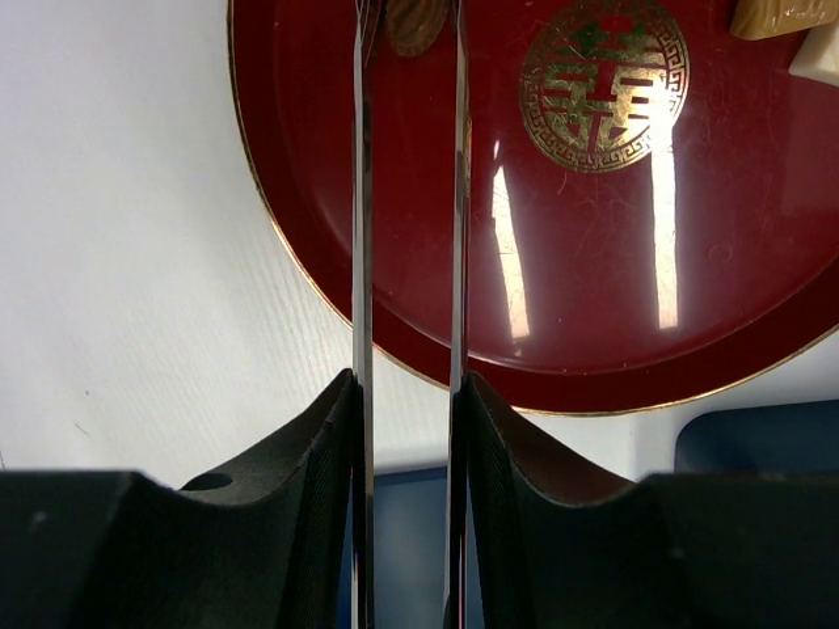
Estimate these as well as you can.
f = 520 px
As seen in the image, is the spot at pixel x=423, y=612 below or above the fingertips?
below
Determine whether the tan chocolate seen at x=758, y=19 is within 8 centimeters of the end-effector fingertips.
no
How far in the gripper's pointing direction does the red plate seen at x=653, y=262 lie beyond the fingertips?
95 millimeters
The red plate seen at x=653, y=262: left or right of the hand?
right
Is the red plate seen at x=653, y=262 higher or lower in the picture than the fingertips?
higher
